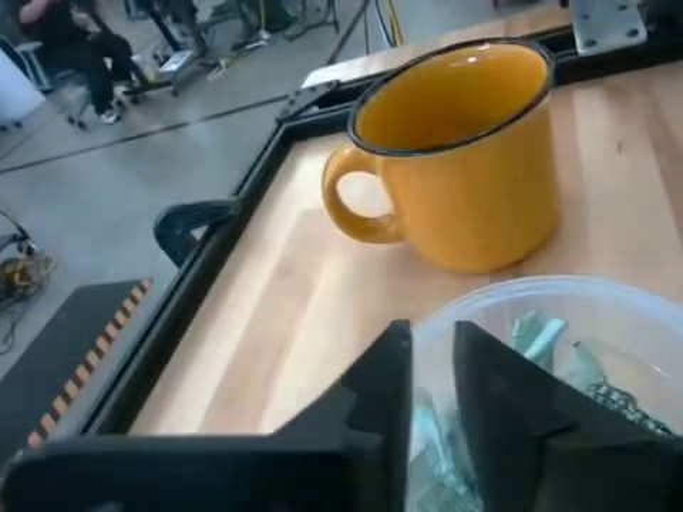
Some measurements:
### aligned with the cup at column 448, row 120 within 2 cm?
No.

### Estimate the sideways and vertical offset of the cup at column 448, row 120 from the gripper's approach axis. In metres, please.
0.026 to the right and 0.039 up

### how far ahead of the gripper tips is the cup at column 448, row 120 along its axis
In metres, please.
0.209

